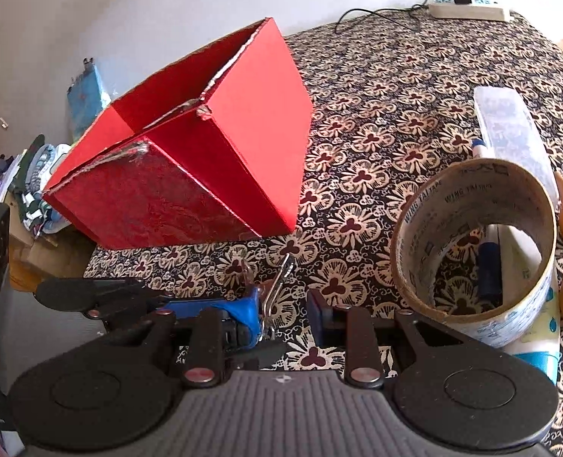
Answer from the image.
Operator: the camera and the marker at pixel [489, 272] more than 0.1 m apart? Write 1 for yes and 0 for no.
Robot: 1
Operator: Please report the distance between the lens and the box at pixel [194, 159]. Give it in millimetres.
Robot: 171 mm
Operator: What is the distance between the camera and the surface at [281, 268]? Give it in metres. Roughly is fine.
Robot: 0.21 m
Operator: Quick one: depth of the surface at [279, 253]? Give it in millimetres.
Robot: 224 mm
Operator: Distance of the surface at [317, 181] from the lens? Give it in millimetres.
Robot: 253 mm
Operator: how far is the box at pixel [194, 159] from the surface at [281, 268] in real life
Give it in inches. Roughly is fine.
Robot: 4 in
